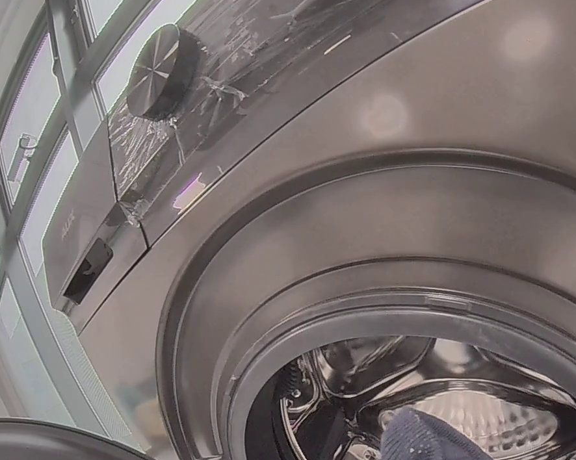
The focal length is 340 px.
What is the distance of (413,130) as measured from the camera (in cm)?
13.9

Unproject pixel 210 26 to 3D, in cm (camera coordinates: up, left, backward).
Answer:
(12.0, 4.9, -19.3)

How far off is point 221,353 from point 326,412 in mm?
361

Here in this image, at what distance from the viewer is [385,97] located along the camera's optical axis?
144 mm

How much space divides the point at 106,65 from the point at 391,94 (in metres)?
1.873

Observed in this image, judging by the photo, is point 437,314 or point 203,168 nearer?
point 437,314

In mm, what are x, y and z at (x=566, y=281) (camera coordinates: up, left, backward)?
(-17, -121, -115)

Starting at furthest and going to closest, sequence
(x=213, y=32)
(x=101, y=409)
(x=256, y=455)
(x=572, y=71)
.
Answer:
(x=101, y=409), (x=256, y=455), (x=213, y=32), (x=572, y=71)

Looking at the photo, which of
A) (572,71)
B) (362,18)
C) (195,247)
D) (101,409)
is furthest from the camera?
(101,409)

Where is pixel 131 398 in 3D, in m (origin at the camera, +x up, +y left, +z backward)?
(-0.160, 0.167, -0.311)

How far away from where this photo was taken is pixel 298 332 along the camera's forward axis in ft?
0.619

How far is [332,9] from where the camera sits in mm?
147

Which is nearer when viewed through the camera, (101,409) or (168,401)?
(168,401)

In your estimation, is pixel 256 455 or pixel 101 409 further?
pixel 101 409

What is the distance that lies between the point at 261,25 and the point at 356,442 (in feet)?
1.907

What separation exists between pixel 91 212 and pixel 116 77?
159.4 centimetres

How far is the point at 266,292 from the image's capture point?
20.5 cm

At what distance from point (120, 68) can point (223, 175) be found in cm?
169.3

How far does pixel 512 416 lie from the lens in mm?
367

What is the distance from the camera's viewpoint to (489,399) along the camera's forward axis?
385mm

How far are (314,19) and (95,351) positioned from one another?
1.168 ft

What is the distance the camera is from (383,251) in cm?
16.2

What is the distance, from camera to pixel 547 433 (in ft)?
1.105
